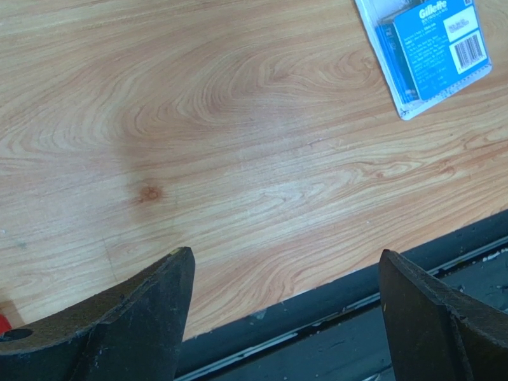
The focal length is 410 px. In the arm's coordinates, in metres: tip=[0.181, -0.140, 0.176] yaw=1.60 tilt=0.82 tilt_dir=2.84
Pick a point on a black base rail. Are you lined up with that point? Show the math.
Black base rail: at (373, 355)
Spot straight below the gripper: (213, 208)
Gap right in the image: about 0.143 m
Gap up in the image: about -0.138 m
Image right, in the arm's axes = (cos(yaw), sin(yaw)) = (cos(1.60), sin(1.60)) = (-0.029, 1.000)
Image up, in the arm's axes = (-sin(yaw), cos(yaw)) = (-1.000, -0.029)
Move = gap right * image right + gap up * image up = 0.143 * (-0.029, 1.000) + (-0.138) * (-1.000, -0.029) = (0.134, 0.147) m
Target = tip + move = (0.181, -0.140) + (0.134, 0.147) = (0.315, 0.007) m
Length of the move = sqrt(0.134^2 + 0.147^2) = 0.199 m
Lined up (within 0.02 m)? 0.199 >= 0.02, so no
